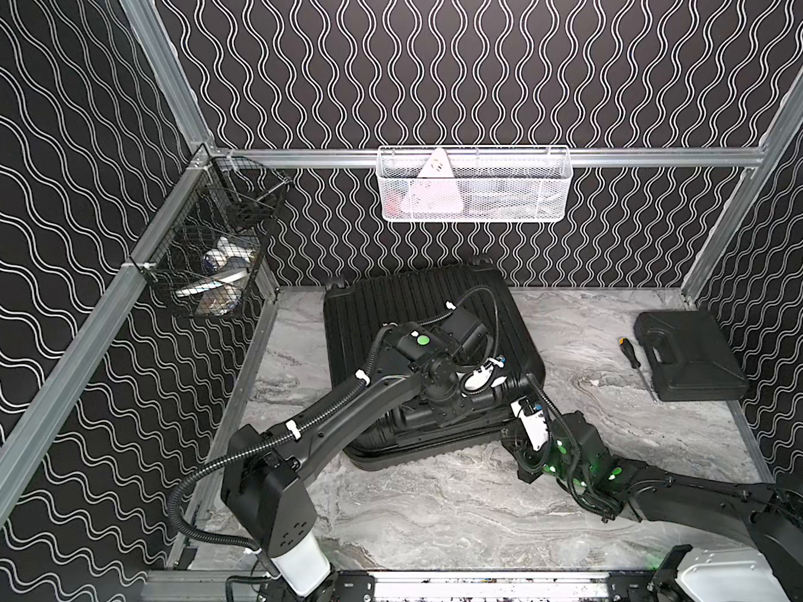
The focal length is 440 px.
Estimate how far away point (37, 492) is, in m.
0.564
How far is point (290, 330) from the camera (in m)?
1.143
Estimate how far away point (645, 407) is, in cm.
99.9
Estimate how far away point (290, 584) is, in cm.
61.0
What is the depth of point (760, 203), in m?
0.995
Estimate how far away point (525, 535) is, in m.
0.828
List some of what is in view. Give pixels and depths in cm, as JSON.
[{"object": "pink triangular card", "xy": [435, 191], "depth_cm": 88.5}, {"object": "black plastic tool case", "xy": [689, 354], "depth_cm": 102.0}, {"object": "black handled screwdriver", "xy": [628, 348], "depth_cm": 107.7}, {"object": "silver items in black basket", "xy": [225, 267], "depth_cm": 87.3}, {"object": "aluminium frame crossbar", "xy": [221, 156], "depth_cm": 92.8}, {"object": "black wire corner basket", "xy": [204, 257], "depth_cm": 85.6}]
